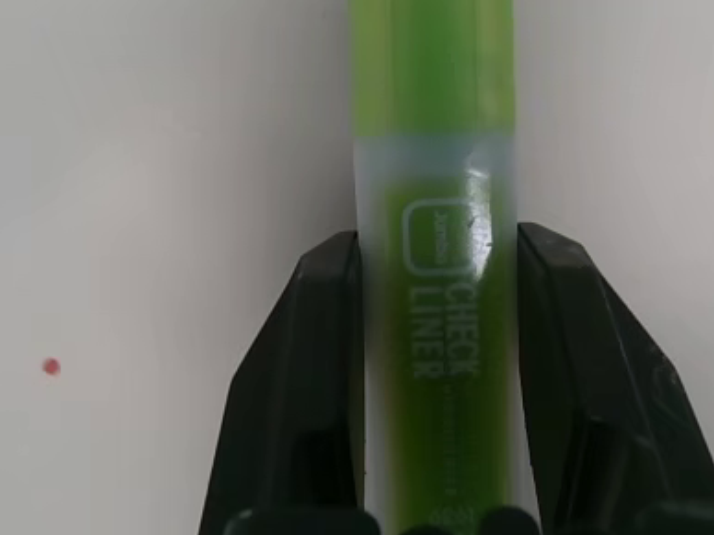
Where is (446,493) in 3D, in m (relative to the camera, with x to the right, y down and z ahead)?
(0.013, 0.034, 0.110)

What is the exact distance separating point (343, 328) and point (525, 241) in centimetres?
3.4

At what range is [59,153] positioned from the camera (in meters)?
0.178

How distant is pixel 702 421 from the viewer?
158 mm

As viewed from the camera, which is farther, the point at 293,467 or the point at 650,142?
the point at 650,142

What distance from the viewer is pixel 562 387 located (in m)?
0.086

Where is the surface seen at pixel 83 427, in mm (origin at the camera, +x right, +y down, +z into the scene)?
(-67, 39, 184)

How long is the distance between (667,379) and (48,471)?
6.17 inches

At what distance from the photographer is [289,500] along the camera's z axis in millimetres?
73

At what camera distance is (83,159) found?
178 mm

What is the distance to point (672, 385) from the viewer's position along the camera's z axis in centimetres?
8.2

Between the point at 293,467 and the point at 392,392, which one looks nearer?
the point at 293,467

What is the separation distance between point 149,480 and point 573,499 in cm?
12.6

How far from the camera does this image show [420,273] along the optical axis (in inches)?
4.24

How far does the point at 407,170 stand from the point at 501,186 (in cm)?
1.4

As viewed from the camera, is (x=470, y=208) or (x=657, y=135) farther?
(x=657, y=135)

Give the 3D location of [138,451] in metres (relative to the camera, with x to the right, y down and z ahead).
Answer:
(-0.053, 0.045, 0.182)

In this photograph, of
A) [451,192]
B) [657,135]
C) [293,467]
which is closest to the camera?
[293,467]

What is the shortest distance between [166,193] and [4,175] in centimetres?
4.2

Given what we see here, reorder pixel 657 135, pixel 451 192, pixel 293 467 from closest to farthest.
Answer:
pixel 293 467, pixel 451 192, pixel 657 135

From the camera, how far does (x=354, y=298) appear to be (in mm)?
101

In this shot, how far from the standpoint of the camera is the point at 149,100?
173 mm

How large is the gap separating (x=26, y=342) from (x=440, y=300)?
122mm
